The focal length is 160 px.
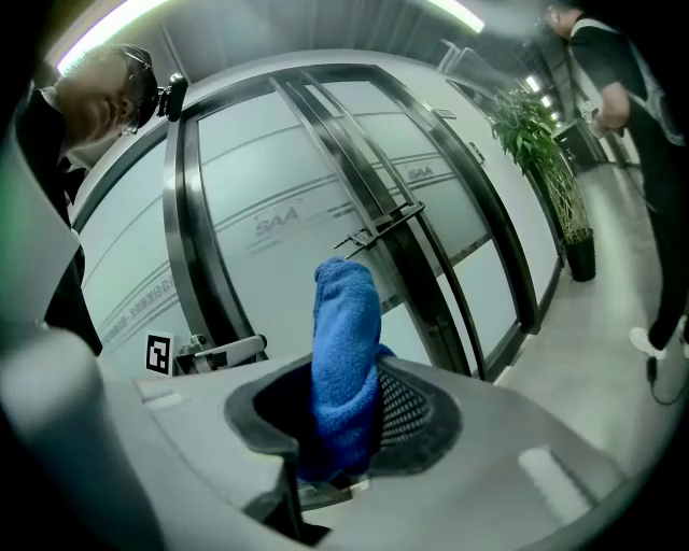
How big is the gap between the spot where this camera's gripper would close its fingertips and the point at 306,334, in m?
0.53

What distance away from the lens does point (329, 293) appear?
106 mm

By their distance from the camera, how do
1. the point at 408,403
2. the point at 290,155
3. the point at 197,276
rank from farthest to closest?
1. the point at 290,155
2. the point at 197,276
3. the point at 408,403

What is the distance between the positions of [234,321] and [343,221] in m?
0.60

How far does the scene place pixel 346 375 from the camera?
0.263 feet

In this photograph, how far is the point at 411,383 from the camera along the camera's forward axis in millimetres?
66

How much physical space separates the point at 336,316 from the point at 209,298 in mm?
684

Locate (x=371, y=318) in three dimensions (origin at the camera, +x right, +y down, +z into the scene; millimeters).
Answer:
(16, 27, 99)

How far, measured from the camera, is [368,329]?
0.10 meters

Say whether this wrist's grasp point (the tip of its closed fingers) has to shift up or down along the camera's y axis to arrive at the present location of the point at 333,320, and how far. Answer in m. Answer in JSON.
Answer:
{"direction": "up", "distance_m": 0.025}

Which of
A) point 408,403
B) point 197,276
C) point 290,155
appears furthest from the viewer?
point 290,155

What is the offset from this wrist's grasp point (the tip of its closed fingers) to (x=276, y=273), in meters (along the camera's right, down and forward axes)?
(-0.260, -0.057, 0.489)

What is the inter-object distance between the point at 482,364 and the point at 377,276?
720 mm

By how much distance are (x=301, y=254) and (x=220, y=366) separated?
0.49 m

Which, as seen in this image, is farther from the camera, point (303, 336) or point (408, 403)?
point (303, 336)

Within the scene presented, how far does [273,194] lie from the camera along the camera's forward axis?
633 millimetres

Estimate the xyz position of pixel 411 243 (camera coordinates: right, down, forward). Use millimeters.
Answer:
(301, -142, 701)

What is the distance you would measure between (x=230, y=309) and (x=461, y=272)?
1075 mm

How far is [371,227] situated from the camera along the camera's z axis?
57.8 cm

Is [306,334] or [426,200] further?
[426,200]

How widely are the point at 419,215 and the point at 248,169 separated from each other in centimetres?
82.5

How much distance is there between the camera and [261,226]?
60.7cm

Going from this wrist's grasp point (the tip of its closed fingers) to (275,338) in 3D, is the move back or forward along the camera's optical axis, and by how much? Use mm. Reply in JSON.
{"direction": "forward", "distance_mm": 455}

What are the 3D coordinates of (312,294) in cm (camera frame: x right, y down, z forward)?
(-12.5, 7.5, 60.8)

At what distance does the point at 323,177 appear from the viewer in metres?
0.68

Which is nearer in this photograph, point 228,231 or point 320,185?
point 228,231

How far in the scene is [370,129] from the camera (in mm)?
775
